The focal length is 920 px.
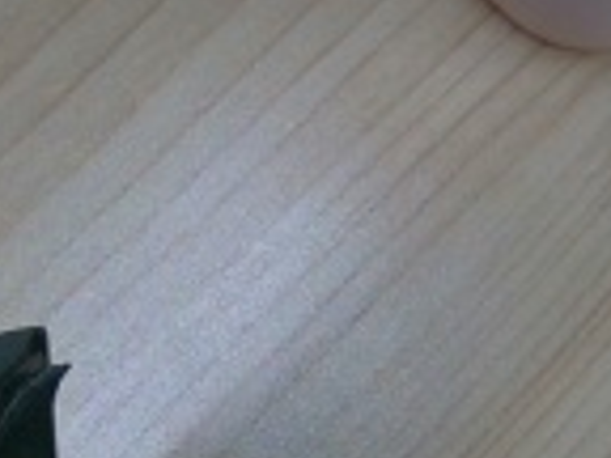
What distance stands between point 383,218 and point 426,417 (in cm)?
3.4

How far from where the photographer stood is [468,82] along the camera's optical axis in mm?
162

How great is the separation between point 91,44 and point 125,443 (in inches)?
2.75

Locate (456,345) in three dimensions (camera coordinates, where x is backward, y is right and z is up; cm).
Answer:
(-14.8, 2.4, -1.9)

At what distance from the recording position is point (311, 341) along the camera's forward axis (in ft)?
0.483

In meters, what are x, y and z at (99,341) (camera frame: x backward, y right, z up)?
(-0.146, -0.033, -0.018)

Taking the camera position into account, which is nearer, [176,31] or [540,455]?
[540,455]

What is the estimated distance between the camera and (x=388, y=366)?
146mm

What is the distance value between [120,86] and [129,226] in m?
0.025

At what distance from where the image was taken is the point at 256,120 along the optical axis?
15.9cm

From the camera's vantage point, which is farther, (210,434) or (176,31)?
(176,31)

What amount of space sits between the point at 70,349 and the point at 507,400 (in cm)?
7.0

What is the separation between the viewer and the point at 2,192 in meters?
0.154

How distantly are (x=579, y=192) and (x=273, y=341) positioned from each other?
56 millimetres

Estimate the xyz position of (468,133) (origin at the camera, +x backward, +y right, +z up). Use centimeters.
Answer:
(-15.9, 2.7, 1.6)

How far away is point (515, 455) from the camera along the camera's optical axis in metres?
0.142

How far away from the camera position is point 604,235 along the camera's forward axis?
0.505 ft

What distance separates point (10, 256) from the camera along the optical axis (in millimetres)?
151

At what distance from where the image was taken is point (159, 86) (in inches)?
6.33

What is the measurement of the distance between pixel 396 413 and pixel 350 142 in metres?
0.046
